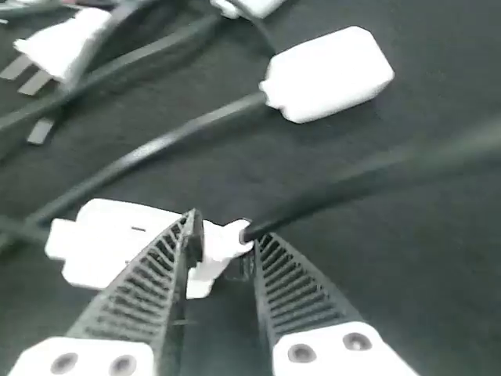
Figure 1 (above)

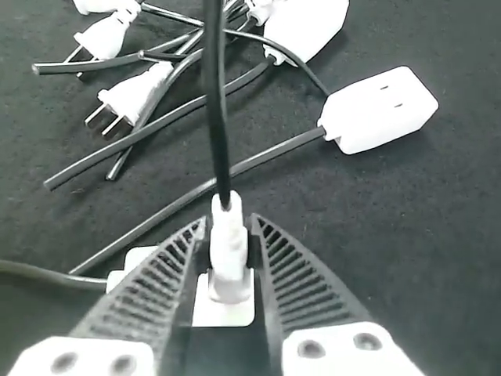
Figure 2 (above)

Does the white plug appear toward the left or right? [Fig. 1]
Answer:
right
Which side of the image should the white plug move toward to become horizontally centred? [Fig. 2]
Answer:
right
